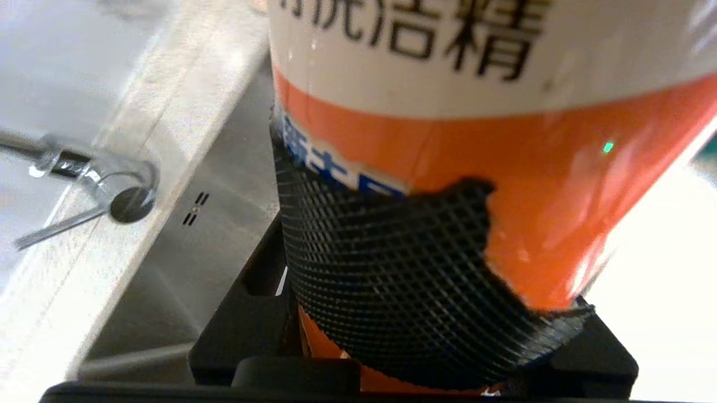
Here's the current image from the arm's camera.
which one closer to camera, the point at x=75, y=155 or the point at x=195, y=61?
The point at x=75, y=155
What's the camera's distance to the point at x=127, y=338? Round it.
19 in
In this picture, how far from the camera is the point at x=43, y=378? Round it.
17 in
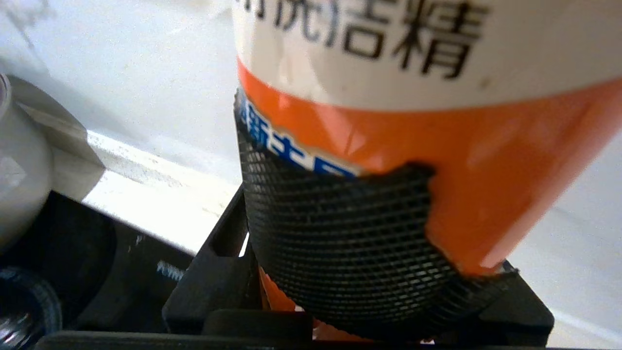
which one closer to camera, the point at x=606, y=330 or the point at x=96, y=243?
The point at x=606, y=330
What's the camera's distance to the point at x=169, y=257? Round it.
13 in
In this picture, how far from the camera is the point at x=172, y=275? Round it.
12 in
